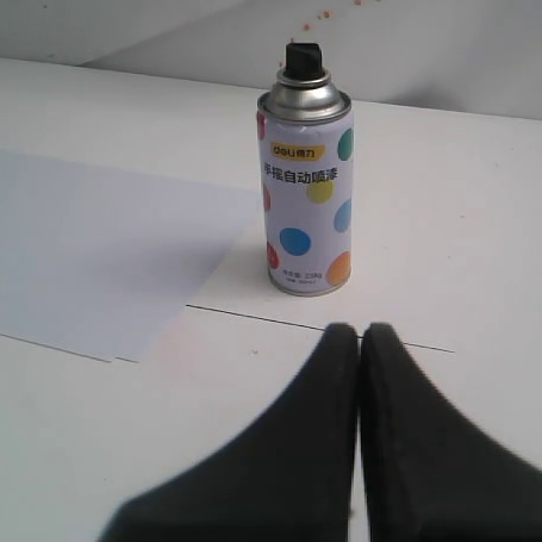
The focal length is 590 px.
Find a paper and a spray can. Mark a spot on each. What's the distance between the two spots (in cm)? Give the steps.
Paper: pixel (83, 250), depth ≈ 45.0 cm
Spray can: pixel (305, 189), depth ≈ 36.4 cm
Offset across the image ≈ 17.9 cm
Depth offset = 45.0 − 36.4 = 8.6 cm
Straight-line distance = √(offset across the image² + depth offset²) = √(17.9² + 8.6²) = 19.9 cm
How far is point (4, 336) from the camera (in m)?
0.372
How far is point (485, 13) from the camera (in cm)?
62.4
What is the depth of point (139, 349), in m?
0.365
